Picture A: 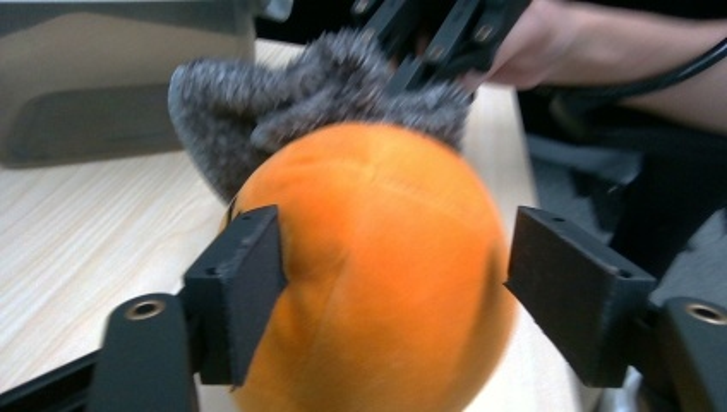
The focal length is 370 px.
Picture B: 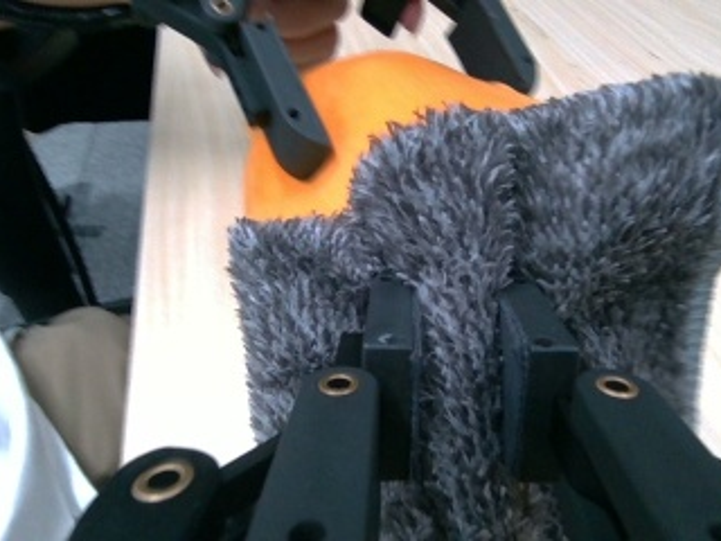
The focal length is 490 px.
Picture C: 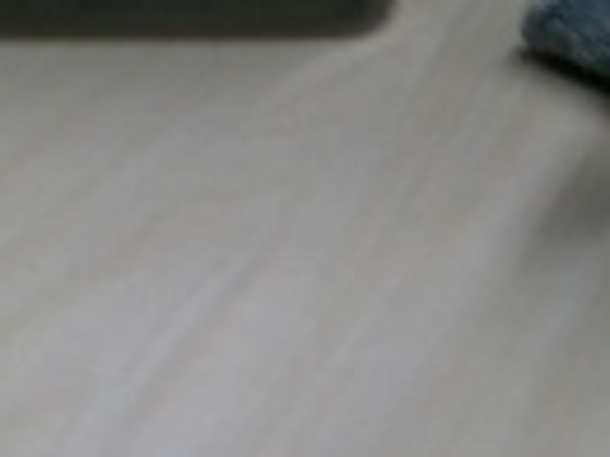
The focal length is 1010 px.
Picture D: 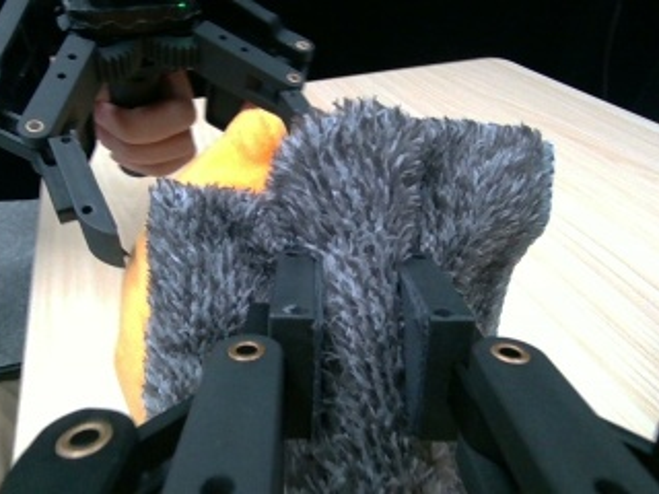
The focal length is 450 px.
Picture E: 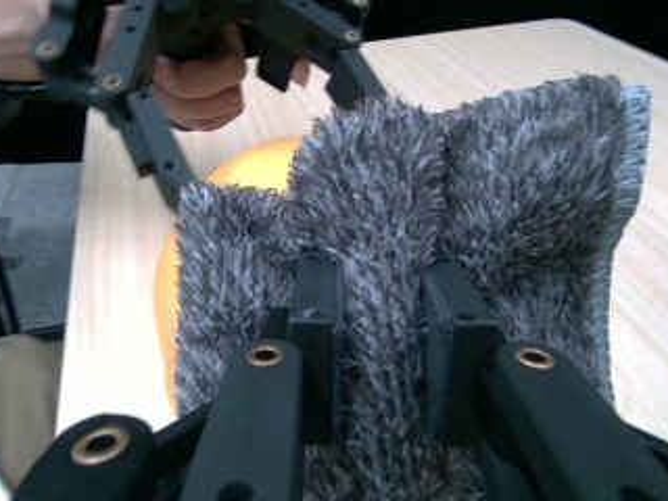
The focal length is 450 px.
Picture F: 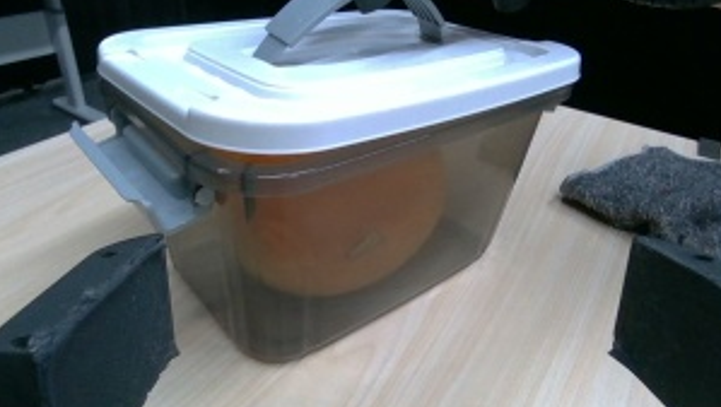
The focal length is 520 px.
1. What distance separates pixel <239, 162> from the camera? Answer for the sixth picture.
~19.2 cm
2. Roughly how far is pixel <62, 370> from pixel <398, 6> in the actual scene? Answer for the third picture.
~22.3 cm
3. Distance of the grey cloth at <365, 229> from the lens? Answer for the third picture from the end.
~8.8 cm
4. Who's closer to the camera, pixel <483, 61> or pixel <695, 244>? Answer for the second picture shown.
Pixel <695, 244>
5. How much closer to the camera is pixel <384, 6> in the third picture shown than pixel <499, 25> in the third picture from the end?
88.1 cm
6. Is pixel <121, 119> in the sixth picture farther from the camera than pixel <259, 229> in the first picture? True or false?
True
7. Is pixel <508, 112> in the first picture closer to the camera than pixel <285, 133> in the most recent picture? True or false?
False
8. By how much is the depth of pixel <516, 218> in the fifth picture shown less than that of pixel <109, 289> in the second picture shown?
106.7 cm
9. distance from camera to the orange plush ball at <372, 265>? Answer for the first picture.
~8.7 cm
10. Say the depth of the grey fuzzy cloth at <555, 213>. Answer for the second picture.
~8.5 cm
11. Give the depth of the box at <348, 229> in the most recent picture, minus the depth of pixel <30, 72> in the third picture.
-11.8 cm
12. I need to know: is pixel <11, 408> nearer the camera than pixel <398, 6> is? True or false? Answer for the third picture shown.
True
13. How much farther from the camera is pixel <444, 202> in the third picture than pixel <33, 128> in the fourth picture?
17.9 cm
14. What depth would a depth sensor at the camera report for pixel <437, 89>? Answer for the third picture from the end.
~55.4 cm
